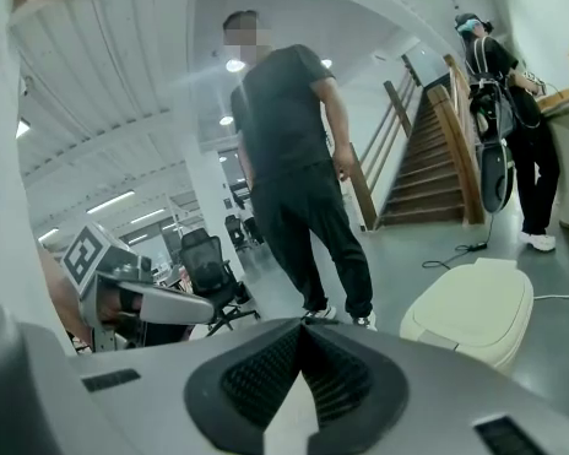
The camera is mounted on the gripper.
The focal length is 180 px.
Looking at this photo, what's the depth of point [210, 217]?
roughly 2676 mm
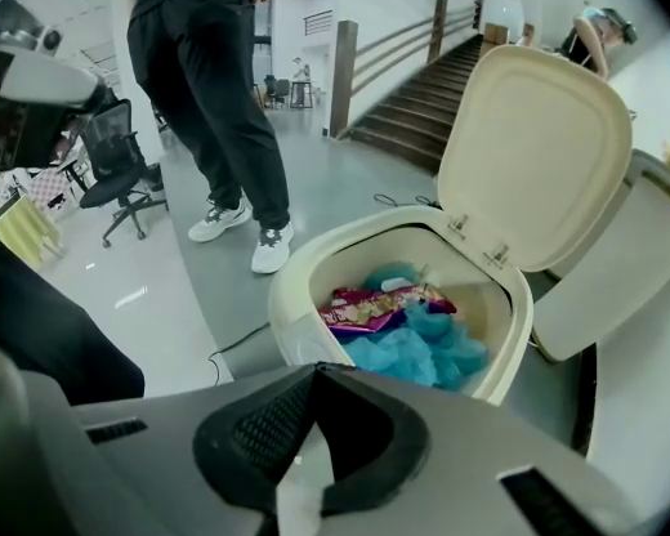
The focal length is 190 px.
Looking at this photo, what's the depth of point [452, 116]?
roughly 1783 mm
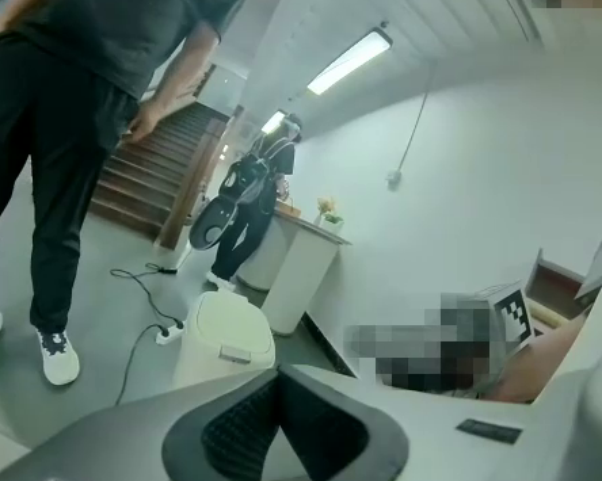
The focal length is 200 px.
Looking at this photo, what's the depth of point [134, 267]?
roughly 1189 mm
